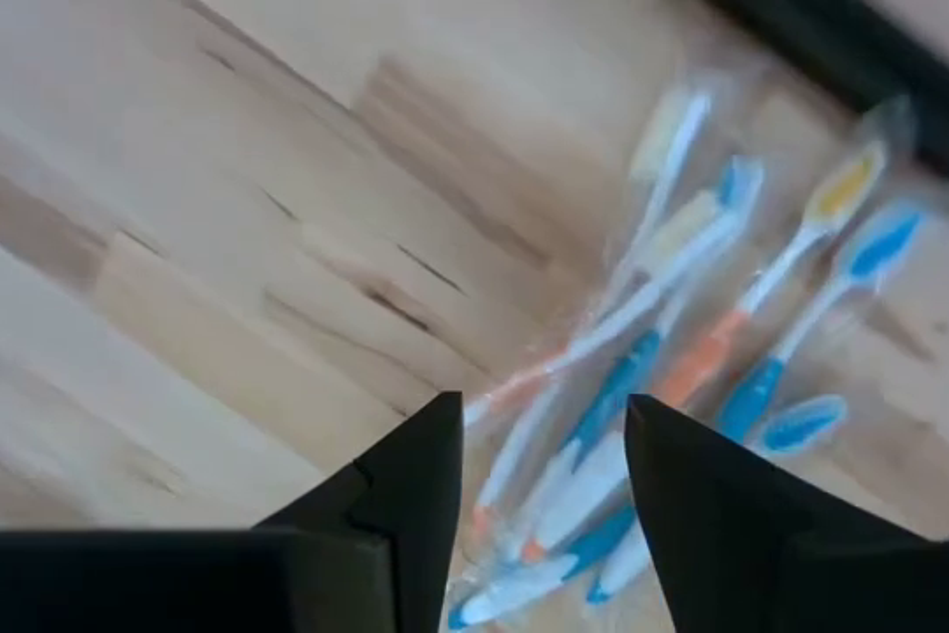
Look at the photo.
Relative to the gripper's fingertips, the toothbrush at (x=870, y=255) is positioned 11.3 cm to the right, 1.0 cm up and 8.4 cm forward.
